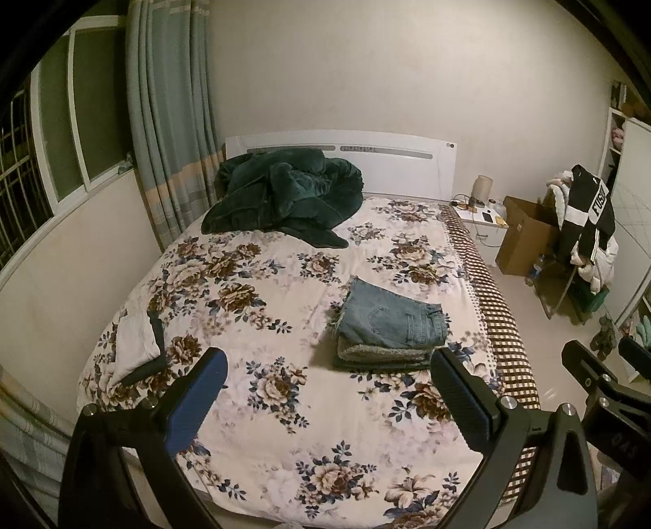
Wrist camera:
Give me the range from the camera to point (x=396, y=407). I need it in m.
0.59 m
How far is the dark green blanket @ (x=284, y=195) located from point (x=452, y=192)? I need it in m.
1.31 m
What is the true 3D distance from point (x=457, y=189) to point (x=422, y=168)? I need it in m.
0.36 m
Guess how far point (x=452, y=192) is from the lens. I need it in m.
1.69 m
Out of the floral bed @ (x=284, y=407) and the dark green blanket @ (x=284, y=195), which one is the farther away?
the dark green blanket
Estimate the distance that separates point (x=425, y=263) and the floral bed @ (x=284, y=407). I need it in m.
0.83 m
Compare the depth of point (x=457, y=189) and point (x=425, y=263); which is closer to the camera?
point (x=425, y=263)
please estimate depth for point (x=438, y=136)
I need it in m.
1.44 m
